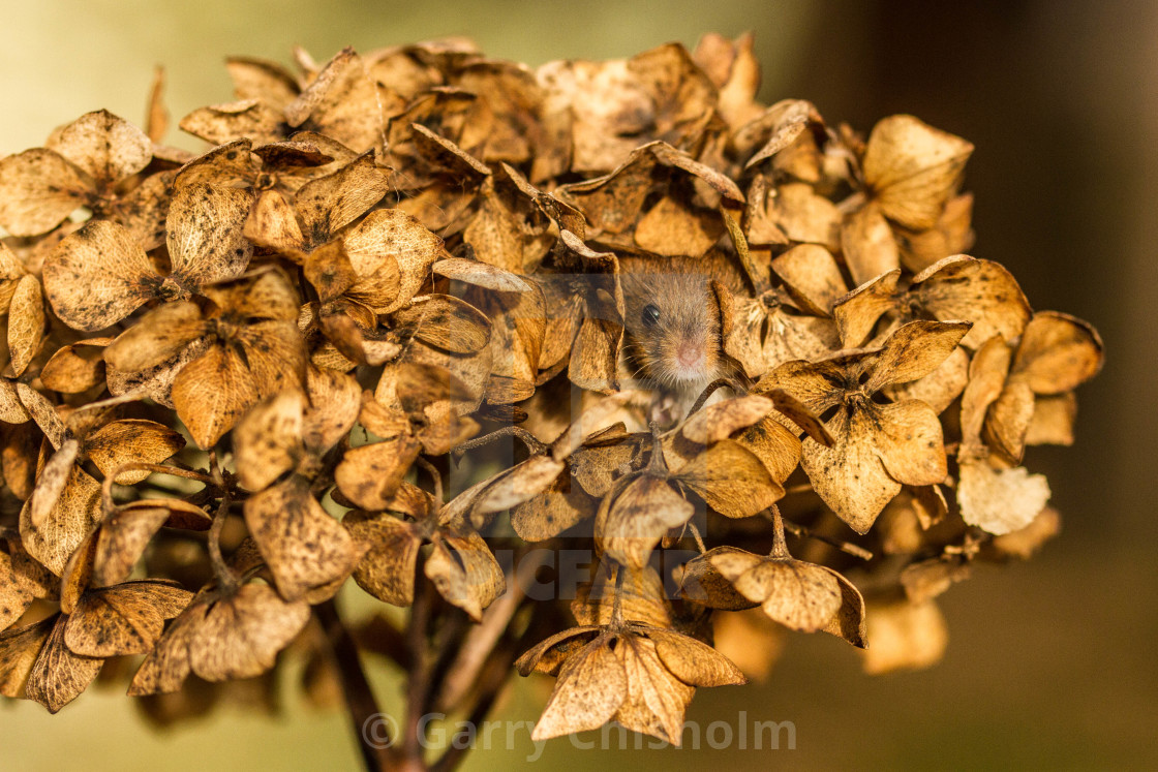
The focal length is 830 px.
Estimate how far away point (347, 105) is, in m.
0.122
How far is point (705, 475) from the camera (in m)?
0.097
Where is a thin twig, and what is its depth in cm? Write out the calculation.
Pixel: (828, 541)
Endpoints: (782, 521), (872, 557)
Size in pixels = sqrt((872 - 782)^2 + (557 - 521)^2) = 97 px
Physical size: about 1.4 cm
Distance from the camera = focal length * physical size / size in pixels = 830 * 1.4 / 97 = 12.0 cm
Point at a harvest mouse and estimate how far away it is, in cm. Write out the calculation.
Pixel: (672, 326)
Endpoints: (656, 257), (689, 405)
Size in pixels = sqrt((689 - 656)^2 + (405 - 257)^2) = 152 px
Physical size: about 2.0 cm
Distance from the camera = focal length * physical size / size in pixels = 830 * 2.0 / 152 = 10.9 cm
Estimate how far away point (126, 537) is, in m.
0.092
